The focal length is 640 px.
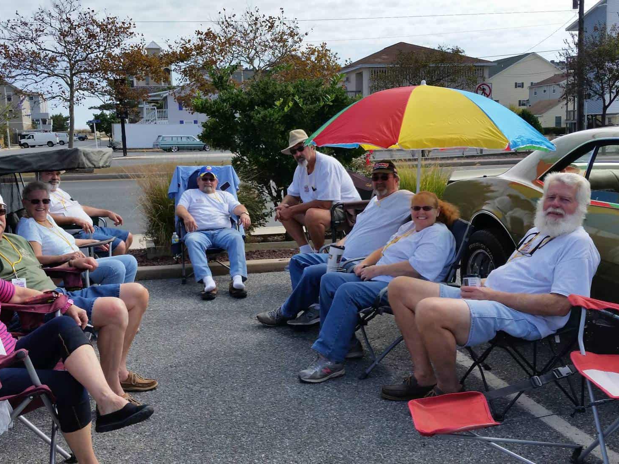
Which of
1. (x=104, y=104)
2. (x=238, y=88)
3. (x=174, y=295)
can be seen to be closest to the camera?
(x=174, y=295)

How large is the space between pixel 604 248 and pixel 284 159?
5.01 metres

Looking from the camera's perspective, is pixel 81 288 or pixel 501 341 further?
pixel 81 288

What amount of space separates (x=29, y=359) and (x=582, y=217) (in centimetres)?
276

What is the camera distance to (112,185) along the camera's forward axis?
1719 centimetres

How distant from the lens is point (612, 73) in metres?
30.3

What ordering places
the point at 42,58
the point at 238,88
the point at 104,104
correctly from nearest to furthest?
the point at 238,88 → the point at 42,58 → the point at 104,104

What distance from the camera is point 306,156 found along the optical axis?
6624mm

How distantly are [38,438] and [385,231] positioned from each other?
8.82 ft

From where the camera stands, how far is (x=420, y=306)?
3388 millimetres

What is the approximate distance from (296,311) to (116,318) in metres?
1.80

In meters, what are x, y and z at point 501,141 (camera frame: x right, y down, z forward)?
(1.14, -0.54, 3.86)

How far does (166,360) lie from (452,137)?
7.90 feet

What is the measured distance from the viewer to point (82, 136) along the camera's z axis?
230 feet

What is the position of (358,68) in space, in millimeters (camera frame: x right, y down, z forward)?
(4265, -14212, 55982)

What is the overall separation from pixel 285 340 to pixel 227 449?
170 centimetres

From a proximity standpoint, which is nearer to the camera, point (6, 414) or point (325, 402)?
point (6, 414)

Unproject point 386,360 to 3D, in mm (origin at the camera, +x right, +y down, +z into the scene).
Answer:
(517, 868, 4367)

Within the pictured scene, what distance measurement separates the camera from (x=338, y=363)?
4039mm

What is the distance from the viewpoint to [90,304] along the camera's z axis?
11.7ft

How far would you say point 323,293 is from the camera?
436cm

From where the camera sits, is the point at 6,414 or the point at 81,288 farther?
the point at 81,288

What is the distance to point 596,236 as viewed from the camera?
12.7 ft
